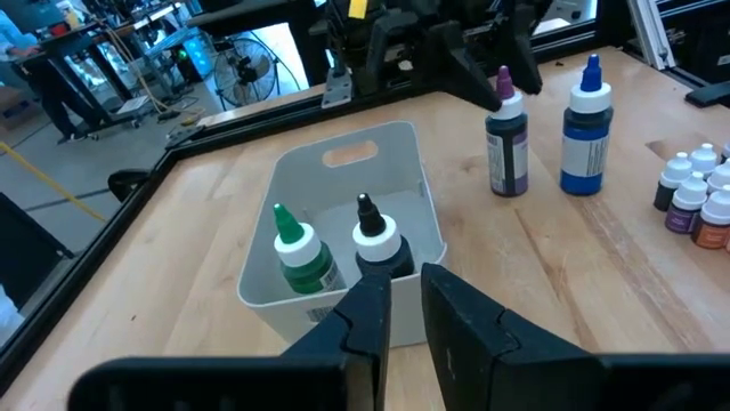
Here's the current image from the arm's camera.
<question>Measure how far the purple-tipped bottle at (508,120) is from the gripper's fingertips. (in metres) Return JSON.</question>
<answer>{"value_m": 0.240}</answer>
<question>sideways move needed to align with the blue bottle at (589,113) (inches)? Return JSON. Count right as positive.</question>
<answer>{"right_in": 6.2}</answer>
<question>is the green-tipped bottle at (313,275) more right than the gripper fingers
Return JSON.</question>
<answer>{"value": false}</answer>
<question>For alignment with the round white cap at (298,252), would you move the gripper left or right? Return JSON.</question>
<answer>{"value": "left"}</answer>
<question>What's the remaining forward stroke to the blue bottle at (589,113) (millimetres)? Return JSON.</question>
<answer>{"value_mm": 192}</answer>
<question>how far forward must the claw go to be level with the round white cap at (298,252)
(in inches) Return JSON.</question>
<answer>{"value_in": 4.2}</answer>
